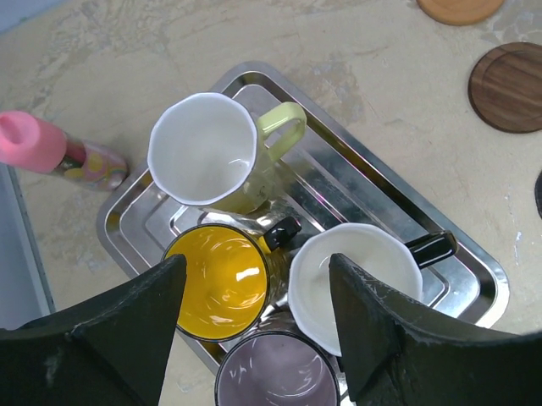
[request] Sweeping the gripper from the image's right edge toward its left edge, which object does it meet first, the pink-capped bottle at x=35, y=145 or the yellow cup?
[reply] The yellow cup.
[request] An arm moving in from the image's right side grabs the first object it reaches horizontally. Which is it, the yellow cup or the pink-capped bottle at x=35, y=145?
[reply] The yellow cup.
